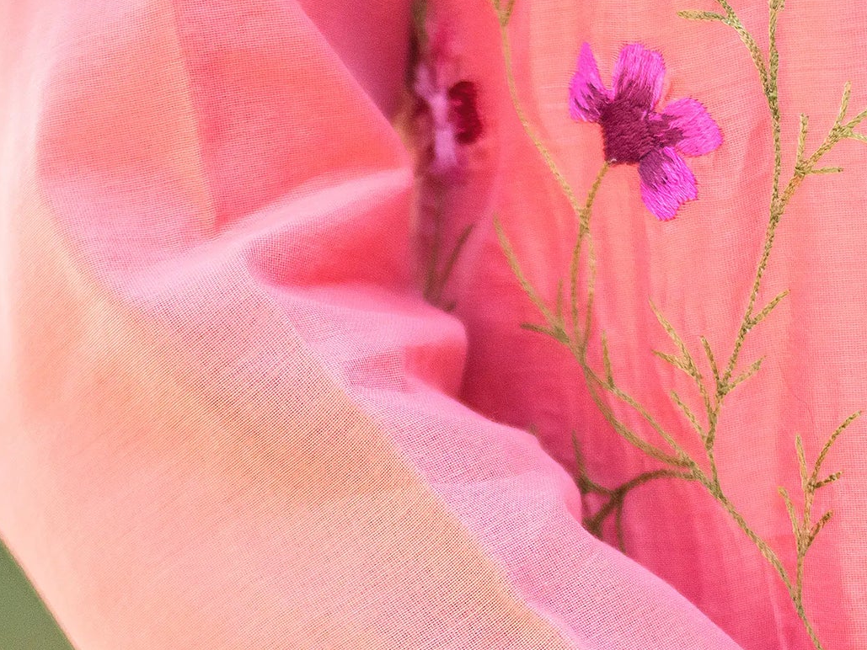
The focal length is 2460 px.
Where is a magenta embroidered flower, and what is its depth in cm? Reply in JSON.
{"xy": [644, 125], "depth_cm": 63.9}
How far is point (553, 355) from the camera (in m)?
0.67
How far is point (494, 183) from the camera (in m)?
0.68
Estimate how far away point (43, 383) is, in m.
0.60
